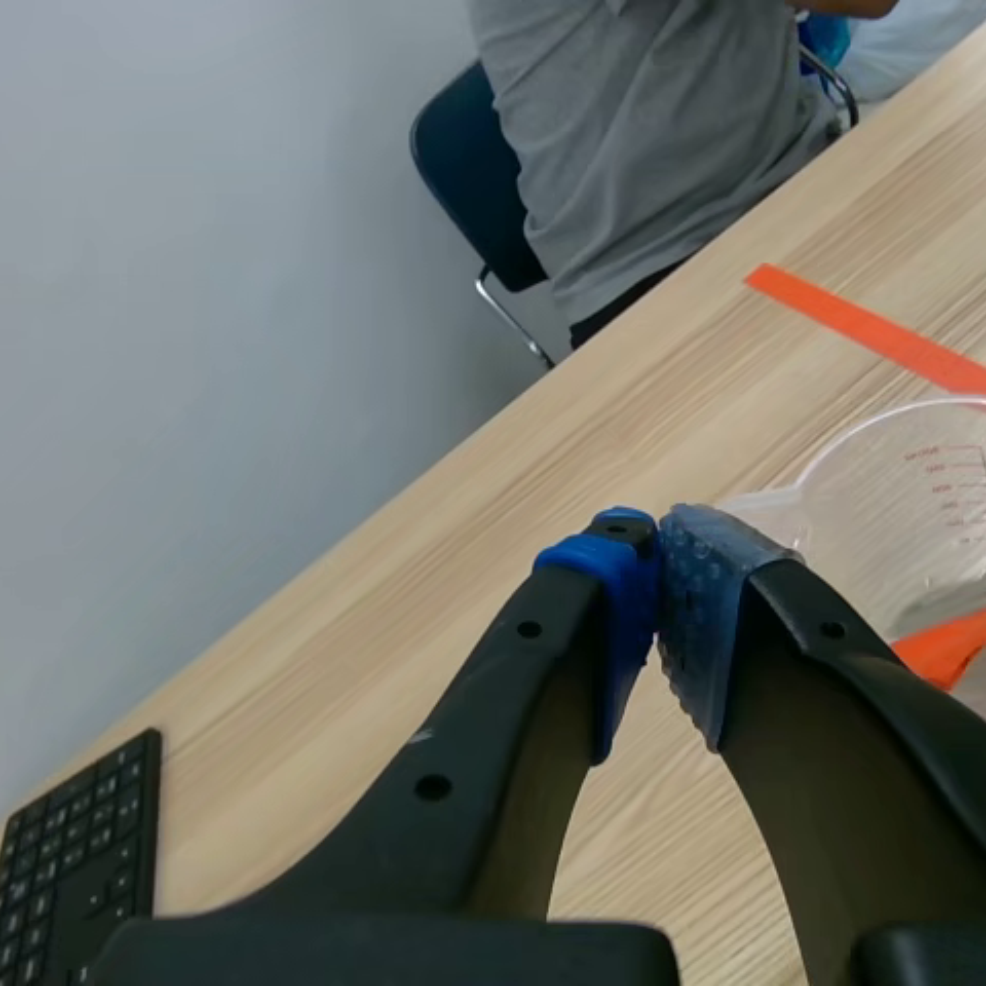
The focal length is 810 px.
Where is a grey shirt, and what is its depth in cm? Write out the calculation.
Position in the image: (654, 114)
Edges: (522, 161), (808, 86)
Size in pixels = √((808 − 522)² + (161 − 86)²) = 296 px
Real size ≈ 30.0 cm
Distance from the camera = focal length × real size / size in pixels = 810 × 30.0 / 296 = 82.1 cm
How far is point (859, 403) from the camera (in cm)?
40.5
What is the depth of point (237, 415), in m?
0.770
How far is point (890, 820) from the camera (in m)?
0.073
